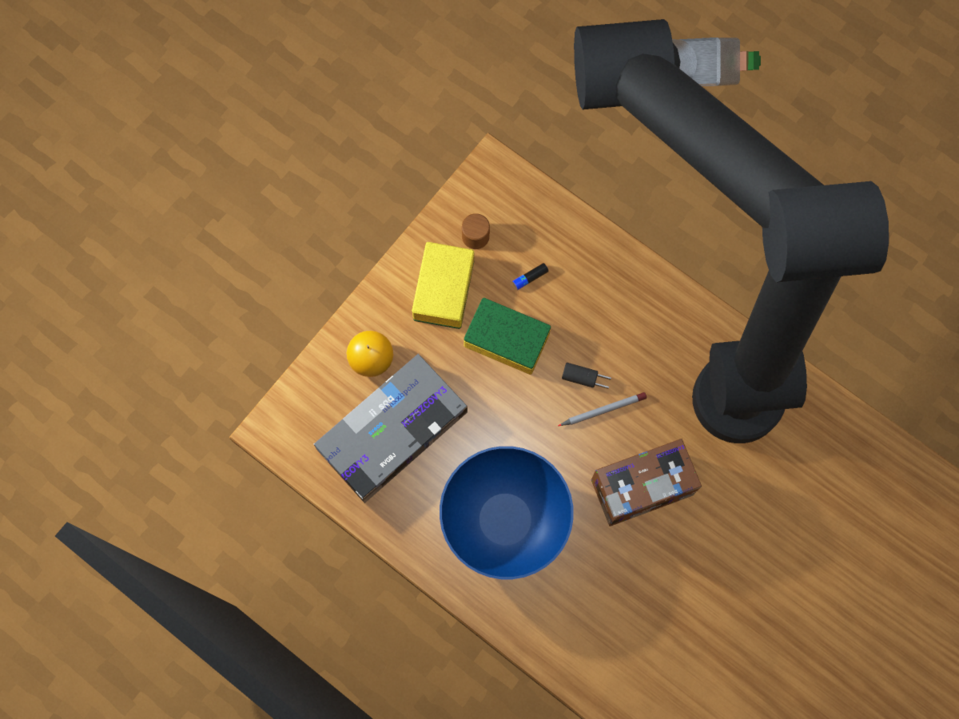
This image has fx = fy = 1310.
Judge whether the bowl at x=506, y=512 lies more than 4.3 feet away from the camera. Answer: Yes
Judge whether the pen at x=604, y=409 lies more than 3 feet away from the camera. Answer: Yes
Judge whether the box at x=646, y=482 lies more than 3 feet away from the camera. Answer: Yes
Judge whether the cylinder at x=475, y=231 lies more than 10 feet away from the camera. Answer: No
Judge whether the surface at x=179, y=488 lies more than 18 feet away from the camera. Answer: No
